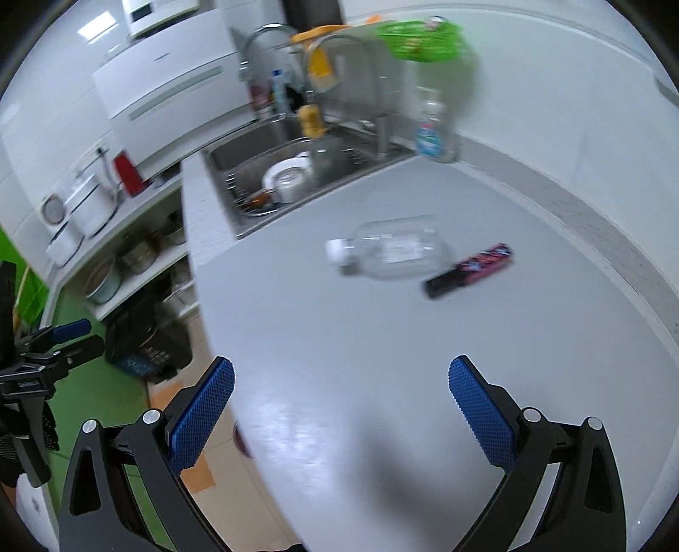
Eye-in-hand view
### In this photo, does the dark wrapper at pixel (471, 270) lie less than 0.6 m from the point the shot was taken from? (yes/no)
yes

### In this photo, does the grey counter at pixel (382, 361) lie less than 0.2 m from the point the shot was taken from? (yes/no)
no

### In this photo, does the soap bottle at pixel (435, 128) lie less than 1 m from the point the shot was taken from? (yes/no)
yes

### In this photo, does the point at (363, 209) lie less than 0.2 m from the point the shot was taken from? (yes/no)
no

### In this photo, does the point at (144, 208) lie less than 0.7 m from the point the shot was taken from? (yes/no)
no

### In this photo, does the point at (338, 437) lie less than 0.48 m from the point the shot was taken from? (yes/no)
yes

